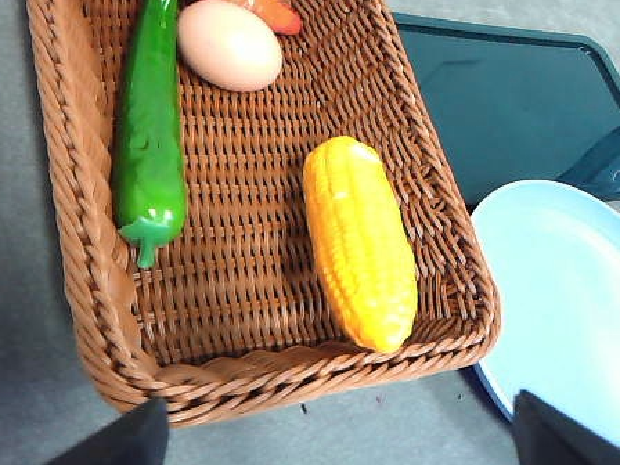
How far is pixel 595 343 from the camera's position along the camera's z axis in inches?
16.17

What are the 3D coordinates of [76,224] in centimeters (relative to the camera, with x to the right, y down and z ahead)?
(-8.8, -0.3, 24.3)

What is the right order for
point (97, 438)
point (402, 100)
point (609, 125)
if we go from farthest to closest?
1. point (609, 125)
2. point (402, 100)
3. point (97, 438)

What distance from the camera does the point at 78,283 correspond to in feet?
0.767

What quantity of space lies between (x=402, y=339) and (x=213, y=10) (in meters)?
0.203

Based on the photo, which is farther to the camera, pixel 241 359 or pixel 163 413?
pixel 241 359

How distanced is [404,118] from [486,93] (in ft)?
0.545

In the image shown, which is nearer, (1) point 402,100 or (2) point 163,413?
(2) point 163,413

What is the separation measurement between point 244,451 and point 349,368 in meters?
0.072

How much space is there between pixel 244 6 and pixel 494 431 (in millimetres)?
284

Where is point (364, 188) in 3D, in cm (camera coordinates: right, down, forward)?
(2.6, -2.1, 30.3)

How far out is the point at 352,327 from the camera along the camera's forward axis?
26.6 centimetres

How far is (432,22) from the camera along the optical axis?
1.623ft

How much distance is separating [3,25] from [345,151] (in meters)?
0.194

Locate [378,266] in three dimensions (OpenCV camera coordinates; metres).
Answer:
(0.030, 0.015, 0.272)

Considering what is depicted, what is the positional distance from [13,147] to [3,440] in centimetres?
14.1

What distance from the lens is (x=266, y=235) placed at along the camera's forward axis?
337 millimetres

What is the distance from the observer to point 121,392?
22.0 cm

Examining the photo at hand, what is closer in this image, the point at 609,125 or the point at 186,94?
the point at 186,94

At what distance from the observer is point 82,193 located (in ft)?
0.828

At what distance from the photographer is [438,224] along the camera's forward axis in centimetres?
33.0

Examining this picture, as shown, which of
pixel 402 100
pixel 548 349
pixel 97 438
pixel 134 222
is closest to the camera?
pixel 97 438

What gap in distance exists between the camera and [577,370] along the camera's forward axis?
0.394 meters
